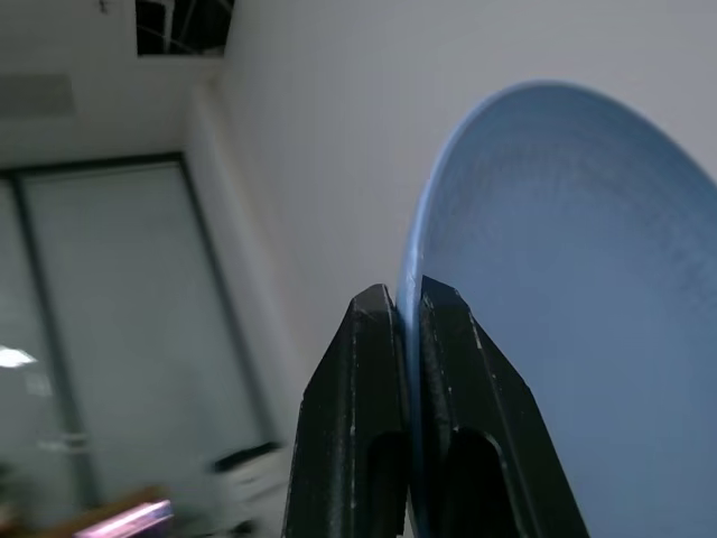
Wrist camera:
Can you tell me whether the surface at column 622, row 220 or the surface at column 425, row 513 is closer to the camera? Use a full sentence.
Looking at the surface at column 622, row 220 and the surface at column 425, row 513, what sits nearer the lens is the surface at column 425, row 513.

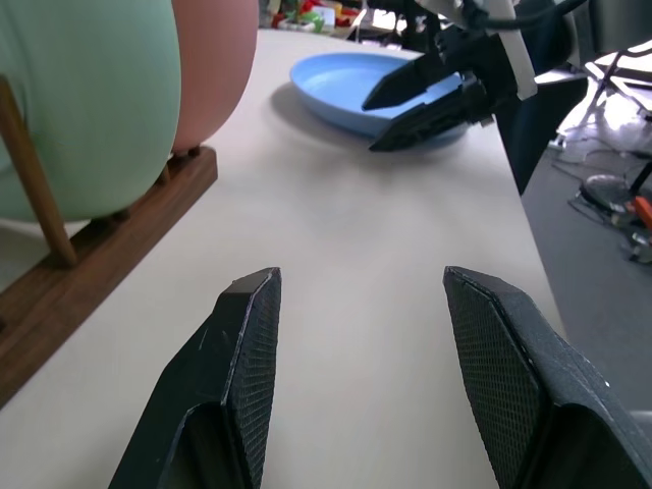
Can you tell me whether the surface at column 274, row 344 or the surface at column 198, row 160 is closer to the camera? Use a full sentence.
Looking at the surface at column 274, row 344 and the surface at column 198, row 160, what sits nearer the lens is the surface at column 274, row 344.

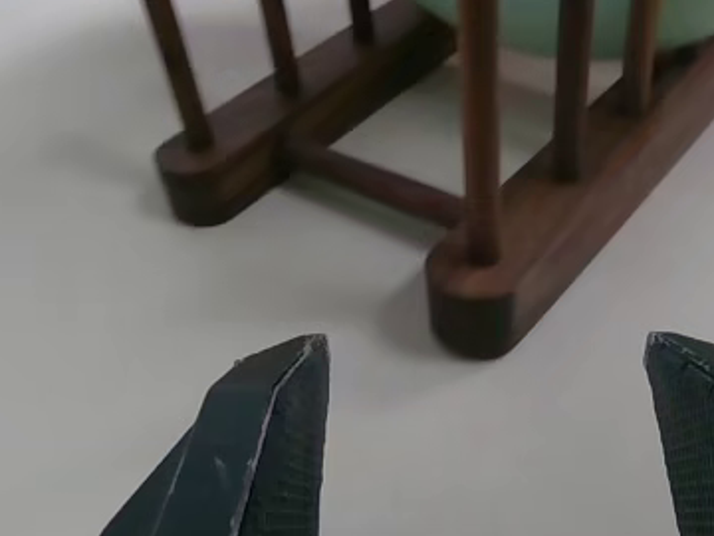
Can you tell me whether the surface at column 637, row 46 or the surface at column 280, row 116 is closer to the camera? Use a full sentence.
Looking at the surface at column 637, row 46 and the surface at column 280, row 116, what sits nearer the lens is the surface at column 637, row 46.

